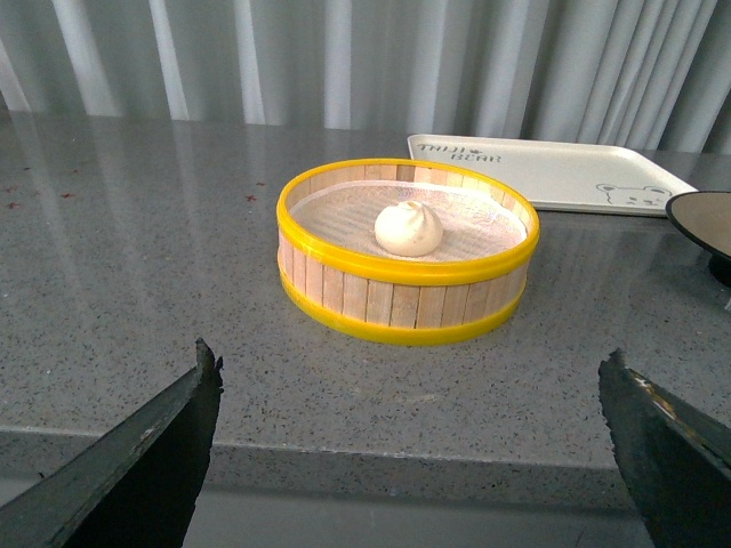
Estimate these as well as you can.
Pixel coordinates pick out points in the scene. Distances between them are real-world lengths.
The distance separating the point at x=247, y=417 and the point at x=706, y=115 is roughly 93cm.
The point at x=562, y=440 appears at a camera distance of 26cm.
In camera coordinates, the point at x=247, y=417 has a depth of 27cm.
Relative to the camera, the point at x=438, y=442 sits at a depth of 26cm.
The range from the camera to the point at x=683, y=399 is 30cm.
